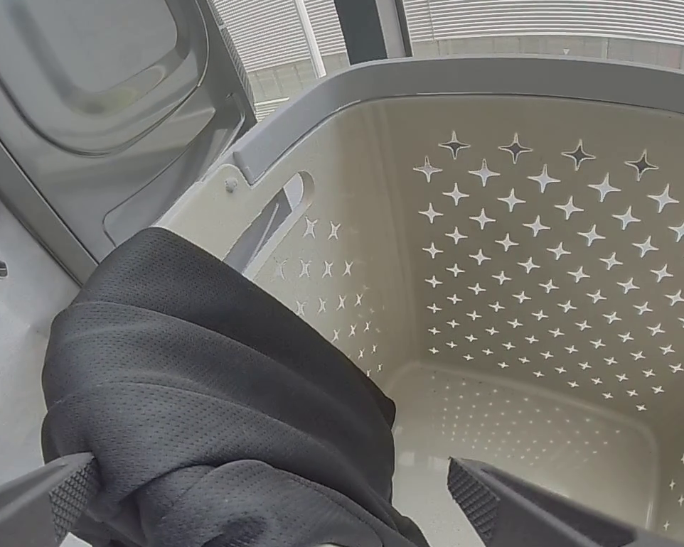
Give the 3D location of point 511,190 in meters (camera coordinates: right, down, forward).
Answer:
(0.120, -0.057, 0.251)

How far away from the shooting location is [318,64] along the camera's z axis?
67.8cm

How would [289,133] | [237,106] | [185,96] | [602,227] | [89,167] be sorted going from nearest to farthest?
1. [289,133]
2. [602,227]
3. [89,167]
4. [185,96]
5. [237,106]

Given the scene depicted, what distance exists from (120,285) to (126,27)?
35.0 cm

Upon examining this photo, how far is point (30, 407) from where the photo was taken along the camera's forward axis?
0.510 metres

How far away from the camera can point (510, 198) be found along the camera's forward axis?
255mm

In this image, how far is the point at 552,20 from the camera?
528mm

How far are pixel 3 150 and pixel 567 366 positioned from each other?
0.529 meters

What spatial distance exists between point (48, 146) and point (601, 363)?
526 mm

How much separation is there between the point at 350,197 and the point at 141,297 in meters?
0.171

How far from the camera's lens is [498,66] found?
0.678ft

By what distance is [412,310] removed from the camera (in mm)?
361

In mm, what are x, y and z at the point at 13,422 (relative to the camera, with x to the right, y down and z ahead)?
(-608, 291, 493)

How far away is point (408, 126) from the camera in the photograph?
0.248 metres

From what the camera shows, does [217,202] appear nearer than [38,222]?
Yes

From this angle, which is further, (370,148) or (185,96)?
(185,96)

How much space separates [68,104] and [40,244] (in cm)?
13.2

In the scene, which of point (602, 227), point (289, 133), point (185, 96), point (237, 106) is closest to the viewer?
point (289, 133)

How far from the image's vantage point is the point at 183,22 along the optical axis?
14.78 inches

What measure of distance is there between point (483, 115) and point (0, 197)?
1.197ft

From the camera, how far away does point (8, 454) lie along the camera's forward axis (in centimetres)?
44.5

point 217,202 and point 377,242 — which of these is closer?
point 217,202

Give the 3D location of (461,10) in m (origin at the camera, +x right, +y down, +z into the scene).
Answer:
(0.226, -0.451, 0.560)
